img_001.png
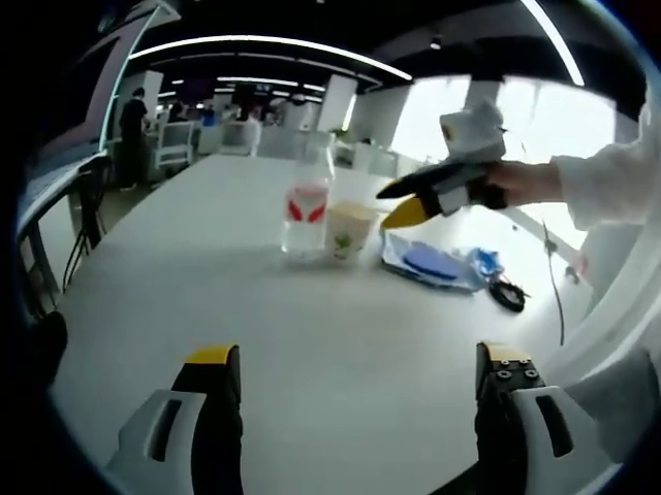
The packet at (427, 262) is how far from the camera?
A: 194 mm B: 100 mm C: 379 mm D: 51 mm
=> C: 379 mm
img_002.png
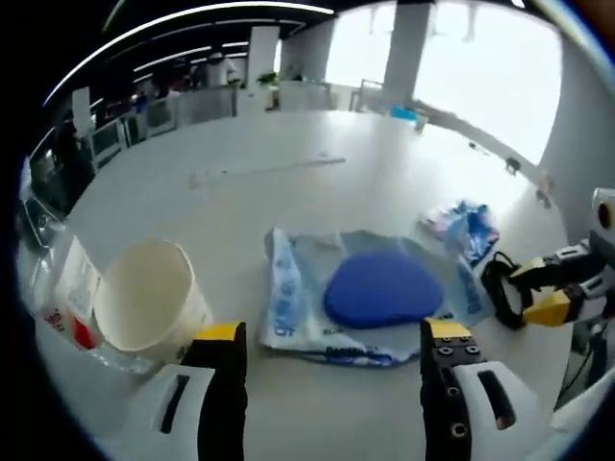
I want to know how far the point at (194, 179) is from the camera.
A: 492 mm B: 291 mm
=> B: 291 mm
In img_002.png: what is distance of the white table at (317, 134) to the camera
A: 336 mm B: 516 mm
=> B: 516 mm
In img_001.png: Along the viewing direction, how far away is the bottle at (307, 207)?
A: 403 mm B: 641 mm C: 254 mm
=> C: 254 mm
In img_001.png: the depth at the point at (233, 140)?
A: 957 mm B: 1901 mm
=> B: 1901 mm
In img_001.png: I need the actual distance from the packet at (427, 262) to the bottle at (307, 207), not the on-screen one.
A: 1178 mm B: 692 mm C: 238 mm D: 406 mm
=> C: 238 mm
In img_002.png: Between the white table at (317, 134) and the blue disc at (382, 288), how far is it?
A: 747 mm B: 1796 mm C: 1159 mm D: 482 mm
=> D: 482 mm
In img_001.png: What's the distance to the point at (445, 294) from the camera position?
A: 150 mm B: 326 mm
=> B: 326 mm
